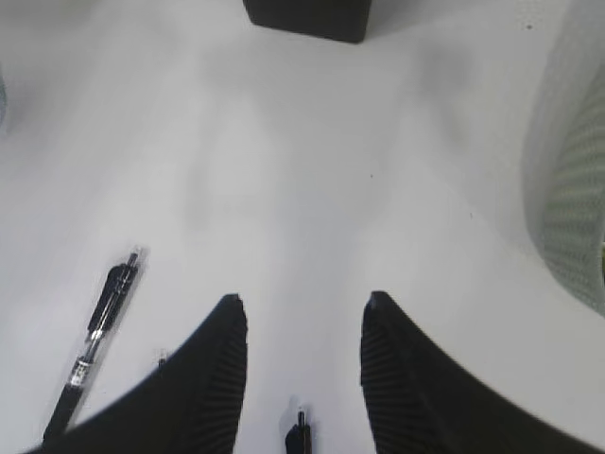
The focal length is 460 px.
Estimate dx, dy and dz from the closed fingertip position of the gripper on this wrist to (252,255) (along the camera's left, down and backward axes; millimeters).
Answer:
(31, 5, -175)

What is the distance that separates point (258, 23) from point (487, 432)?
28.1 centimetres

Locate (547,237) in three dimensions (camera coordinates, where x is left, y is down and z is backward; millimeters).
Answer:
(-135, 16, -259)

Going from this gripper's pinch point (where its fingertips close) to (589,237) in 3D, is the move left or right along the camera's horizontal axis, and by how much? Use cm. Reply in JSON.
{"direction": "right", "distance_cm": 12.4}

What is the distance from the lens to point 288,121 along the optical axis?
298 millimetres

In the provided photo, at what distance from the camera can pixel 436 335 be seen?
0.285m

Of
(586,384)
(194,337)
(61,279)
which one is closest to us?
(194,337)

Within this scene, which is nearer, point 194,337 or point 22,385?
point 194,337

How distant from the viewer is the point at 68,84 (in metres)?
0.310

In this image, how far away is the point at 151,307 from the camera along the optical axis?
0.983 feet

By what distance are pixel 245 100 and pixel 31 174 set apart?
0.150m

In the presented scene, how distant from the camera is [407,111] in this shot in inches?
11.48

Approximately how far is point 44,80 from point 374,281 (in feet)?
0.832

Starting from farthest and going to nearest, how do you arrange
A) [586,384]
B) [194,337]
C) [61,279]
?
[61,279] → [586,384] → [194,337]

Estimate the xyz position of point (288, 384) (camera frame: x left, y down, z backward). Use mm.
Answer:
(9, 110, -291)

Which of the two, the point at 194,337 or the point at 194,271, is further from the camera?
the point at 194,271

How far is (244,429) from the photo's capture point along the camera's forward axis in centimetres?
29.3

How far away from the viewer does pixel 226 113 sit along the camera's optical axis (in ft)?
0.987

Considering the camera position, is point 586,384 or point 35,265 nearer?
point 586,384

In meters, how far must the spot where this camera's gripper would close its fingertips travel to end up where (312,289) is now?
0.173

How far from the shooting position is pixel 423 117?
291 millimetres

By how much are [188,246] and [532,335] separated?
21.9 cm

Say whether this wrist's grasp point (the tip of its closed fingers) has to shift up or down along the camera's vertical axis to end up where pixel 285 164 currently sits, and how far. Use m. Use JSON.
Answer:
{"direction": "up", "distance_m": 0.054}

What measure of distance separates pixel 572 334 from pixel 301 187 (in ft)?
0.608

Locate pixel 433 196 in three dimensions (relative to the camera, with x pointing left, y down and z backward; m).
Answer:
(-0.080, -0.008, -0.288)

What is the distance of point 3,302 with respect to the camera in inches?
12.10

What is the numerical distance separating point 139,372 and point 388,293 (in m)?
0.166
